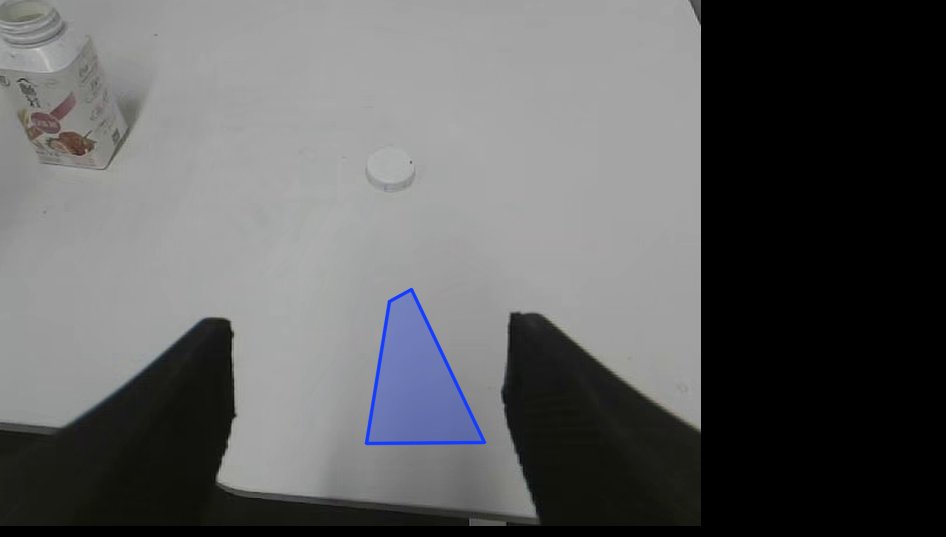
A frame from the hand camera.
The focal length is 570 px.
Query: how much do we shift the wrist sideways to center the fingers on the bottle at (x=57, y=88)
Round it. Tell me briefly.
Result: Around 21 centimeters left.
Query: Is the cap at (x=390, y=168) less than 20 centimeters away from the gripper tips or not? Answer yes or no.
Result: No.
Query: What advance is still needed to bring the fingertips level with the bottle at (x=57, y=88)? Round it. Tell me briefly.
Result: Estimated 31 centimeters.
